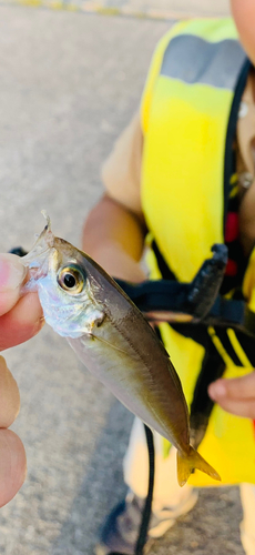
how far pixel (49,343) from the gray reflective stripe near (203,61)
391 mm
For pixel (33,442) and pixel (246,111), whose distance to the camera is larger?
pixel (33,442)
Camera-to-gray reflective stripe range?
624 mm
Tell me the distance from the viewpoint to pixel (110,239).
662 mm
